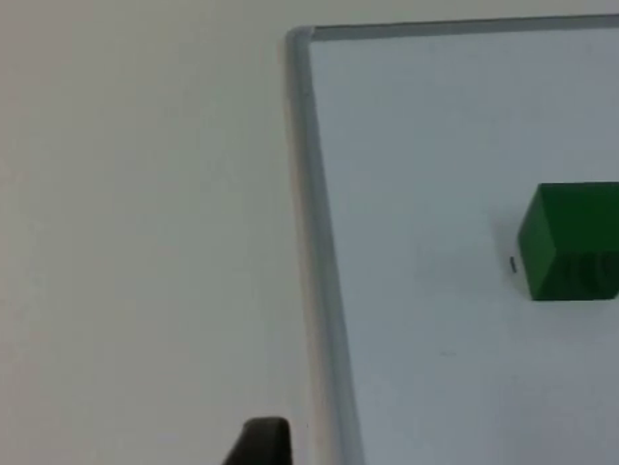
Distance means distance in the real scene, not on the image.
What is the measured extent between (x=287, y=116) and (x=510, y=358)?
0.230 meters

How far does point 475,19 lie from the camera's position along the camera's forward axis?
0.644 meters

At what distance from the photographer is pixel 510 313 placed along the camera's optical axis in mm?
470

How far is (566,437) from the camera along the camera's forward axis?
0.422 m

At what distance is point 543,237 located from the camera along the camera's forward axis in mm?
451

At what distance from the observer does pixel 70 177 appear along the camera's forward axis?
52.5cm

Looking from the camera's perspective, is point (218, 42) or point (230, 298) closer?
point (230, 298)

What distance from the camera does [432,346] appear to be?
453mm

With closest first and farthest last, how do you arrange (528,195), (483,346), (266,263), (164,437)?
(164,437)
(483,346)
(266,263)
(528,195)

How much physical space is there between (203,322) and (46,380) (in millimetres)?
88

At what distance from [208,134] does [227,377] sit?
0.188 metres

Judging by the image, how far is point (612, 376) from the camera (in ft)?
1.464

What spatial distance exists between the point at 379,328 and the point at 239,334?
0.258 ft

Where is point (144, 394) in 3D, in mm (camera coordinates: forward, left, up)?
(429, 86, -85)

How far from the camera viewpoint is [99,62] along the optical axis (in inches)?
23.57

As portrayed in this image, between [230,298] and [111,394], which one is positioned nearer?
[111,394]

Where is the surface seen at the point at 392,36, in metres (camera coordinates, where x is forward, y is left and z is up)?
(0.628, -0.064, 0.149)

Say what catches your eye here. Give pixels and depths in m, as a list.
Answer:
- matte green cube [580,242]: 0.436 m
- bare white counter [82,222]: 0.501 m
